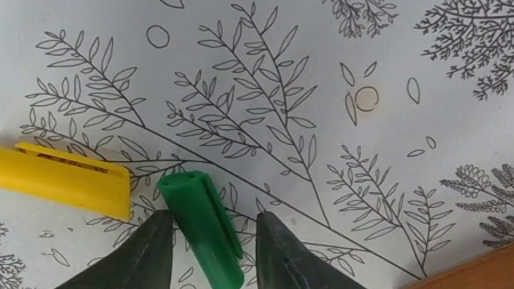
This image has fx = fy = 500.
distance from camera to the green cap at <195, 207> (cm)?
The range from the camera to the green cap at <195, 207> is 14.5 centimeters.
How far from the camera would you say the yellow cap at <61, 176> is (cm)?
Along the camera's viewing axis, the yellow cap at <61, 176> is 13.7 centimeters out.
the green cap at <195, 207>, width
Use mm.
For the green cap at <195, 207>, the width is 14 millimeters.
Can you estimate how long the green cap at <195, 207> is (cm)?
From one end to the other, the green cap at <195, 207> is roughly 4.1 centimeters.
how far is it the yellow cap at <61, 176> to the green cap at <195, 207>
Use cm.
The real-world distance between the yellow cap at <61, 176> and the green cap at <195, 207> is approximately 3.9 centimeters.
